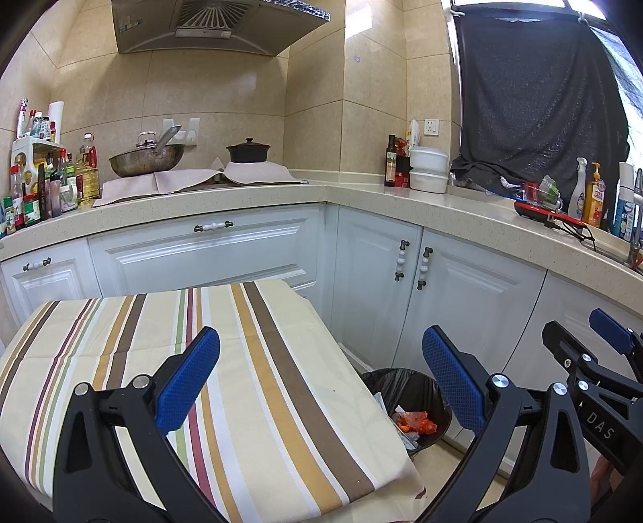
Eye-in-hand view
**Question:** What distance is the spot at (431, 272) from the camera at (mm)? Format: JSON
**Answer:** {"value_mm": 612}

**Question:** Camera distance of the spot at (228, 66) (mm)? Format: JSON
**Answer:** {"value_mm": 927}

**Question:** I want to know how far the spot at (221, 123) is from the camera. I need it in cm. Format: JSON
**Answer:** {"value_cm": 104.2}

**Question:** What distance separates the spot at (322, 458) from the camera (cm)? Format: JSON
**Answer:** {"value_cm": 20.8}

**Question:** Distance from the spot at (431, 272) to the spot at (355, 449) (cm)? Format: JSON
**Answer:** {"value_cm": 50.1}

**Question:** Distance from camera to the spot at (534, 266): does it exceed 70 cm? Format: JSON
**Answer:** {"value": false}

